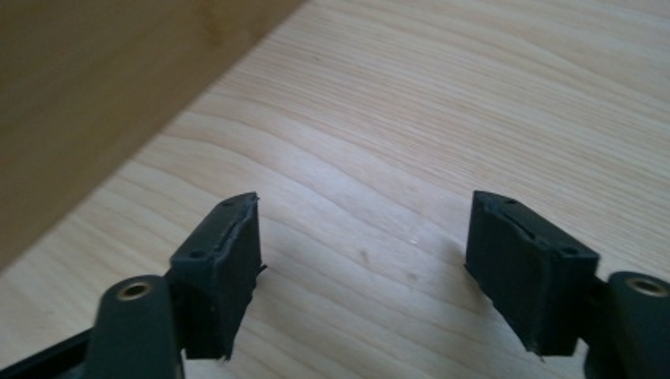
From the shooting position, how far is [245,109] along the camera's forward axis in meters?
0.145

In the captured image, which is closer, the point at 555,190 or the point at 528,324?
the point at 528,324

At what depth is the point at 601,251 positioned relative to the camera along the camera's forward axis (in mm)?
106

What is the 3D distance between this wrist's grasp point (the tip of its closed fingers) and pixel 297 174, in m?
0.029

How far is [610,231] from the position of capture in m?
0.110

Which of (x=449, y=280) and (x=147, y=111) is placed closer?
(x=449, y=280)

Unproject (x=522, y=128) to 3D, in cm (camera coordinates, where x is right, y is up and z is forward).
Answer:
(7.3, 2.4, 13.4)

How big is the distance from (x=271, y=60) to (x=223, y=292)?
0.414 ft

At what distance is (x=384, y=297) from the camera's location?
102mm

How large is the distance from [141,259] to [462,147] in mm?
119

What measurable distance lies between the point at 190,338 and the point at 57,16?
9.5cm

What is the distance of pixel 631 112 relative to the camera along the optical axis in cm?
13.6

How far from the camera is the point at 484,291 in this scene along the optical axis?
0.302ft

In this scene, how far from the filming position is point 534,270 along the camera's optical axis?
0.065 m

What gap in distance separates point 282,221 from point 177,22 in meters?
0.083

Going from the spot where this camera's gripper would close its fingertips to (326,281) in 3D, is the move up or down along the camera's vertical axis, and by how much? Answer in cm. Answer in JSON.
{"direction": "down", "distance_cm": 2.2}

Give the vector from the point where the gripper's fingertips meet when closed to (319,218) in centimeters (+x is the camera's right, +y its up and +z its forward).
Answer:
(-1.4, -0.3, 0.4)

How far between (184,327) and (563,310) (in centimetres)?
7.0

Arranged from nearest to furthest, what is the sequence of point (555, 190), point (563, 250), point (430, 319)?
point (563, 250) → point (430, 319) → point (555, 190)

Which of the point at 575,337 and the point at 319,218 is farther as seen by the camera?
the point at 319,218

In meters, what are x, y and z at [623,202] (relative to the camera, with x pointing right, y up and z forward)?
(0.097, -0.005, 0.115)

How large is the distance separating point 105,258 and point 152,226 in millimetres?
17

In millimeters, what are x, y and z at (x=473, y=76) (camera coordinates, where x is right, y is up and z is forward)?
(61, 50, 150)

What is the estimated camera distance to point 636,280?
0.194 feet

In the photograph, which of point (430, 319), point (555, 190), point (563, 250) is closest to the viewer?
point (563, 250)

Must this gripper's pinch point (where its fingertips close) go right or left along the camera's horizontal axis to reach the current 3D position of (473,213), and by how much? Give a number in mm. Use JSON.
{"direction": "right", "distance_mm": 26}

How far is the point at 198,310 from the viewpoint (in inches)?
2.45
